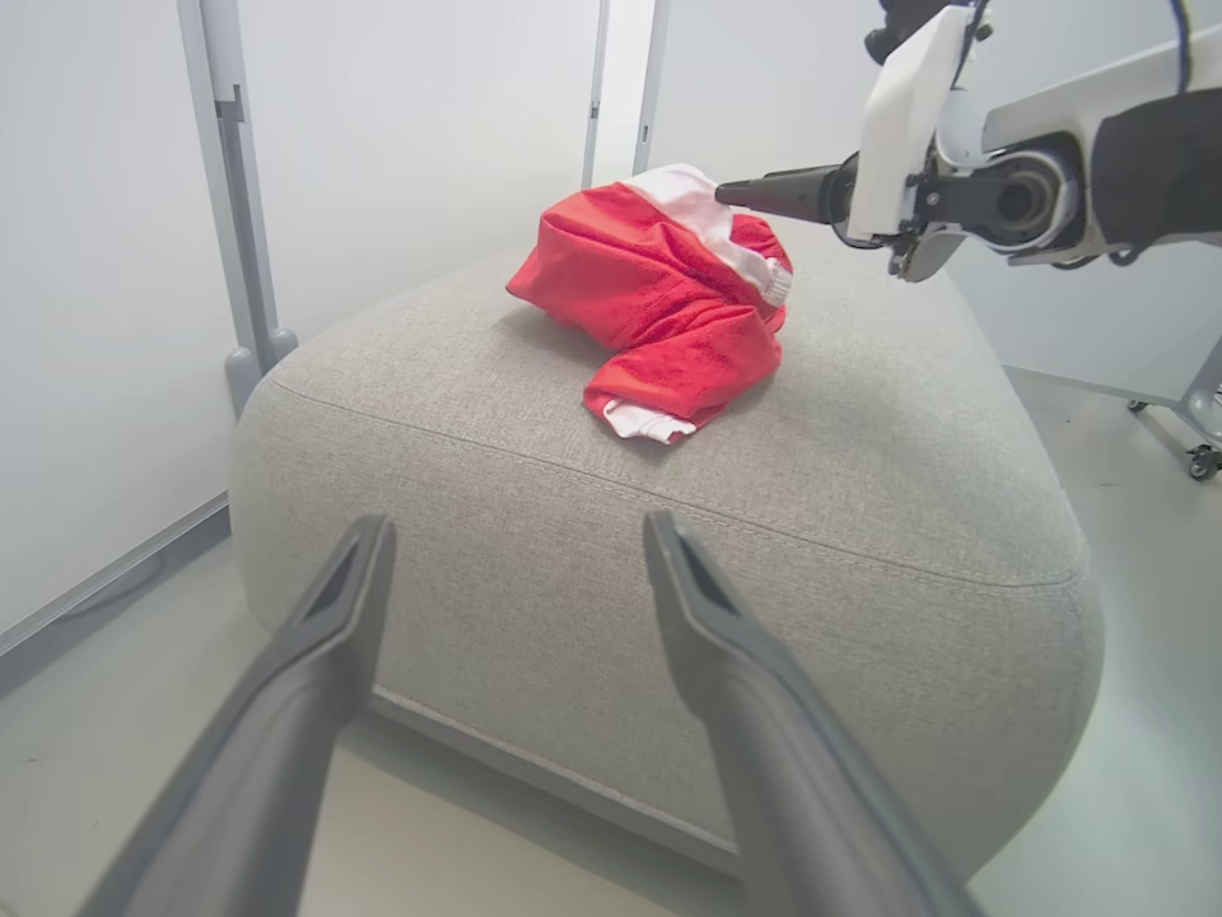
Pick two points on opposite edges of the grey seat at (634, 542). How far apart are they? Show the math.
Physical span ≈ 52.9 cm
Endpoints: (233, 526), (1089, 562)
Apparent span = sqrt((1089 - 233)^2 + (562 - 526)^2) = 857 px
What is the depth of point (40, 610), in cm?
57.8
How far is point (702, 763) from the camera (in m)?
0.360
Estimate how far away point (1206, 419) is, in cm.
110.8
